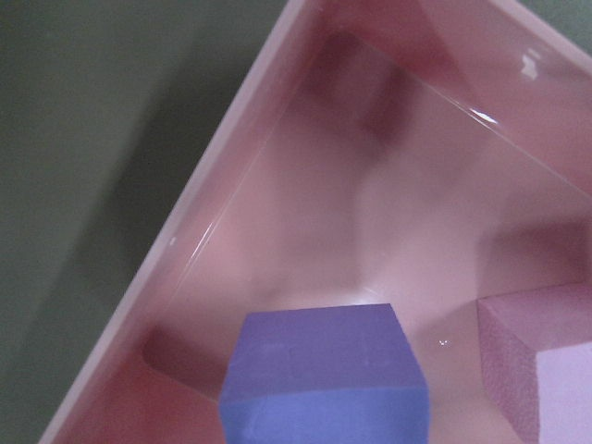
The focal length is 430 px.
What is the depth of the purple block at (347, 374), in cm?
12.3
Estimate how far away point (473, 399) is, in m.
0.265
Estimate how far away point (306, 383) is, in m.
0.119
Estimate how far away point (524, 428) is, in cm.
21.2
